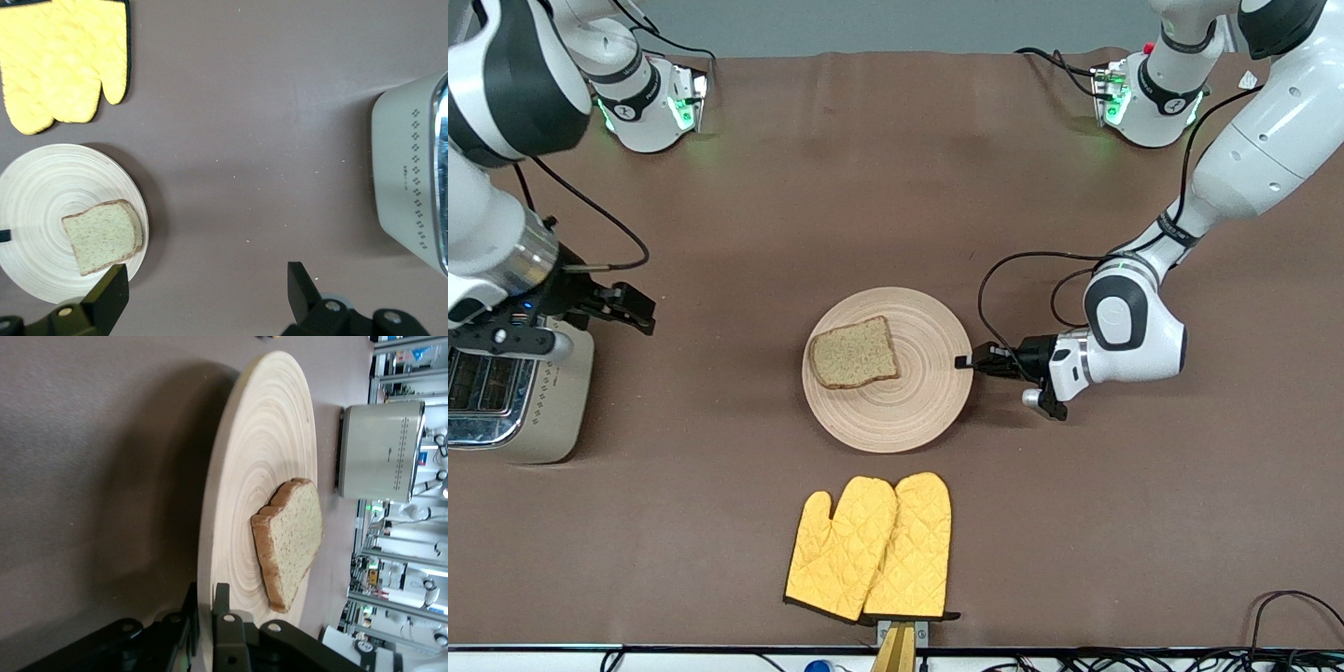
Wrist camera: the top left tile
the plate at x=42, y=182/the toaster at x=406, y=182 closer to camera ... The toaster.
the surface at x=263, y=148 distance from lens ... 475 millimetres.
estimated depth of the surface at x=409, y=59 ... 431 millimetres.
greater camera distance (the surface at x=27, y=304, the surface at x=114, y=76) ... The surface at x=27, y=304.
